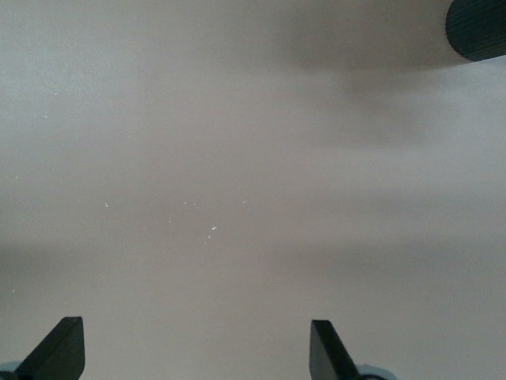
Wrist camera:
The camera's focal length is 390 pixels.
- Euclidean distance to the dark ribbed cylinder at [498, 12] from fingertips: 442 millimetres
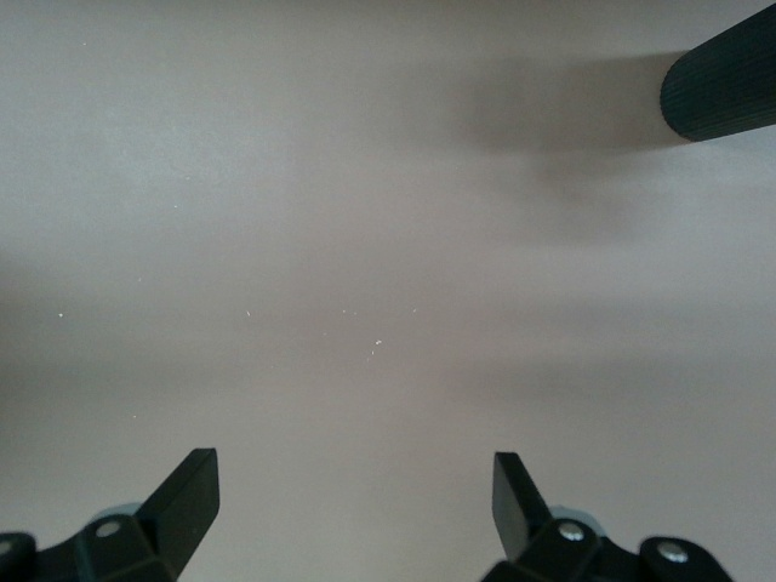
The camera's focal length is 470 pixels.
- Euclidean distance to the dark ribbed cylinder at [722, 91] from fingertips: 448 millimetres
